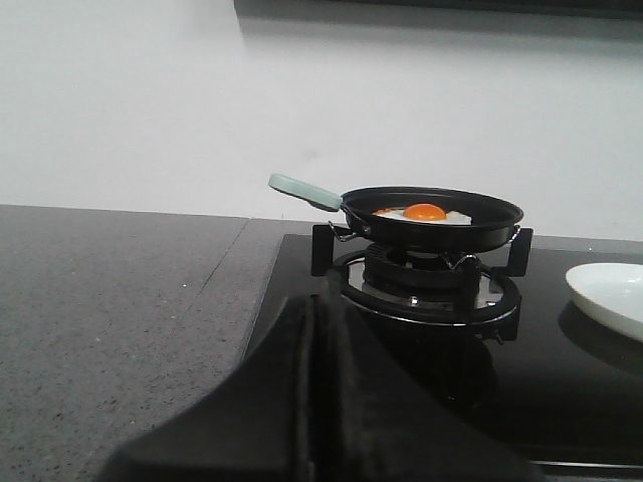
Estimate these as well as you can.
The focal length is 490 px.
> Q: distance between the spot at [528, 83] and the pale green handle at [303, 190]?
47.4 cm
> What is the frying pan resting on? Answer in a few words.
On the stove burner.
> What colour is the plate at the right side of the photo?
The plate is white.
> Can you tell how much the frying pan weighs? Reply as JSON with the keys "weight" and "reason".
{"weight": null, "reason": "A photo can't show how much the pan weighs."}
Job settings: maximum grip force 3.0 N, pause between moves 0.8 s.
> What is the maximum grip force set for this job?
The maximum grip force is 3.0 N.
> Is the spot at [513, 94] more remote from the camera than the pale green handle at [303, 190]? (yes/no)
Yes
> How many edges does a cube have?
A cube has 12 edges.
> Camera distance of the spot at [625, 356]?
36.4 cm
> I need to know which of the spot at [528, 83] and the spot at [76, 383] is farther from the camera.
The spot at [528, 83]
